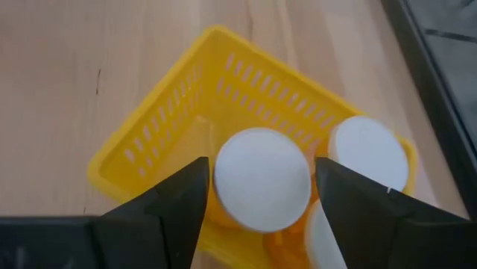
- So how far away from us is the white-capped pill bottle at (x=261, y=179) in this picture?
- approx. 4.0 inches
